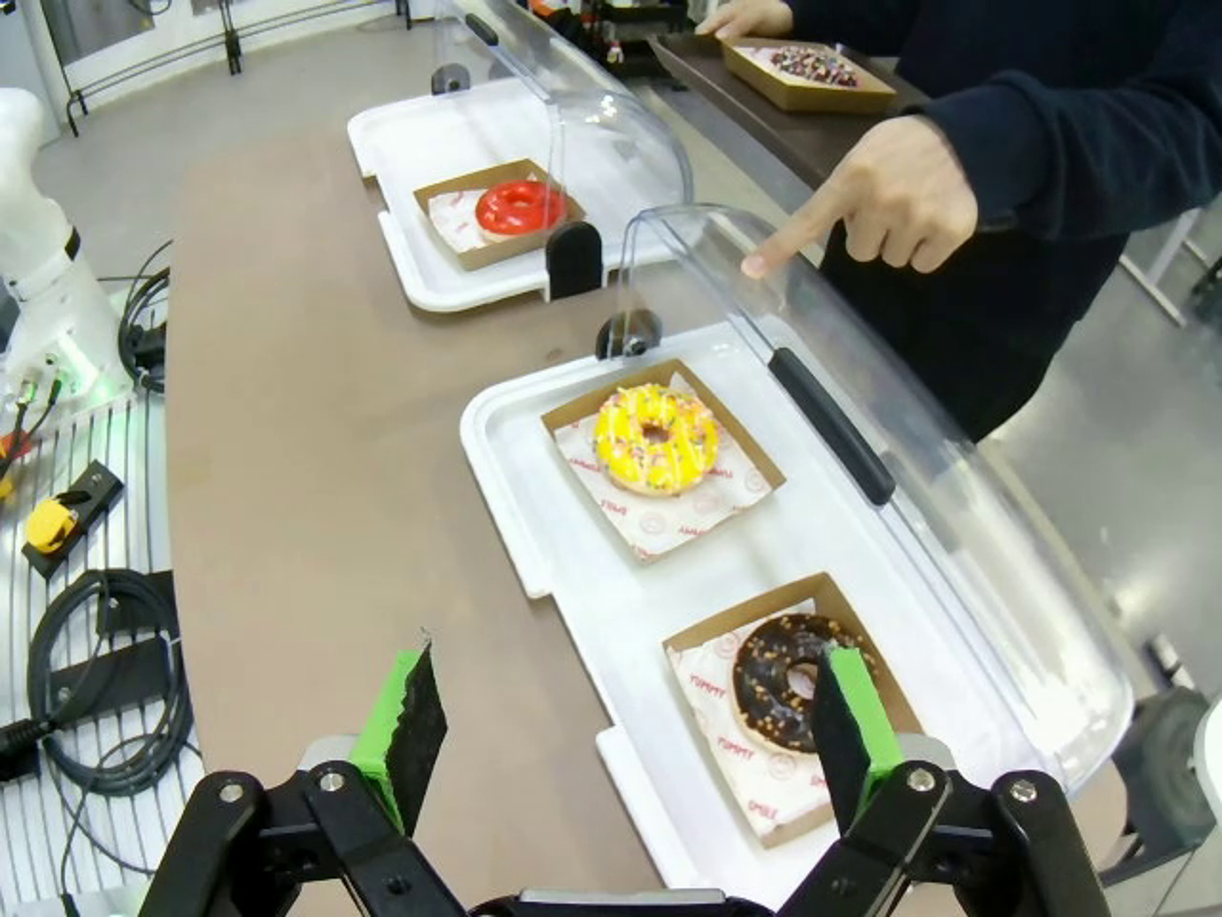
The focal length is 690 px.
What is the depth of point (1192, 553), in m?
1.584
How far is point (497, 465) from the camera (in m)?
0.496
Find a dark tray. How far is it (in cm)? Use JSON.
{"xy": [808, 142], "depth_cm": 51.5}
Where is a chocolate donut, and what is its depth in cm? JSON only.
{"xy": [787, 640], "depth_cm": 42.1}
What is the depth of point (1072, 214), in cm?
35.3
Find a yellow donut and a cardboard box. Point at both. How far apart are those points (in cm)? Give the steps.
Yellow donut: pixel (655, 434), depth: about 51.1 cm
Cardboard box: pixel (791, 94), depth: about 53.1 cm
Gap across the image: about 32.8 cm
Depth gap = 53.1 - 51.1 = 2.0 cm
Straight-line distance = sqrt(gap across the image^2 + depth gap^2) = sqrt(32.8^2 + 2.0^2) = 32.9 cm
